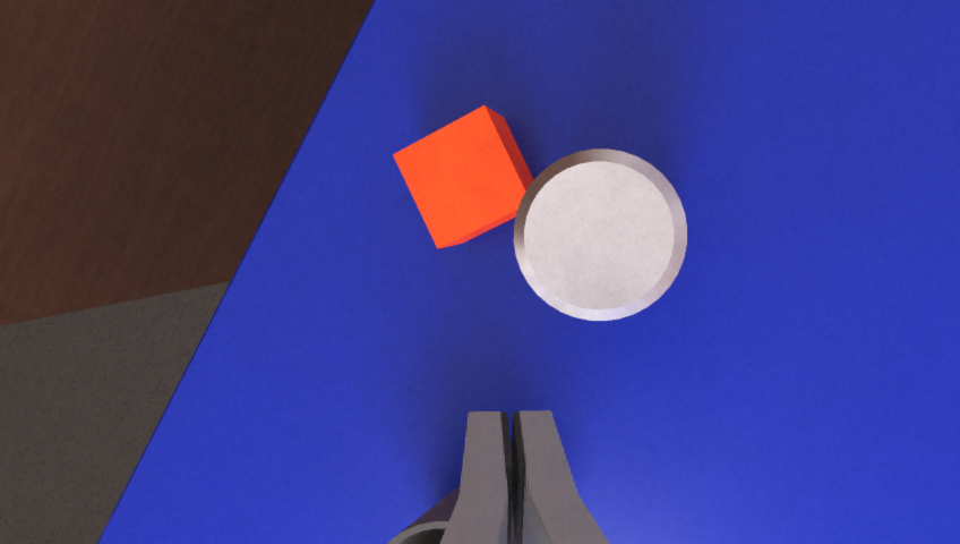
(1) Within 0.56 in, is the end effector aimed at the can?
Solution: No
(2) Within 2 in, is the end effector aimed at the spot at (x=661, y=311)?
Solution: No
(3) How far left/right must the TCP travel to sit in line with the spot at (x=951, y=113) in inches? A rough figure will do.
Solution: 8 in right
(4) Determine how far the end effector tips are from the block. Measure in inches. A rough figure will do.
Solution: 7 in
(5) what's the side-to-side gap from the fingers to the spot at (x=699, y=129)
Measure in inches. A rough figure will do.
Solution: 4 in right
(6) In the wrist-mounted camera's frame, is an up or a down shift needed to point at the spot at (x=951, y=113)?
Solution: Up
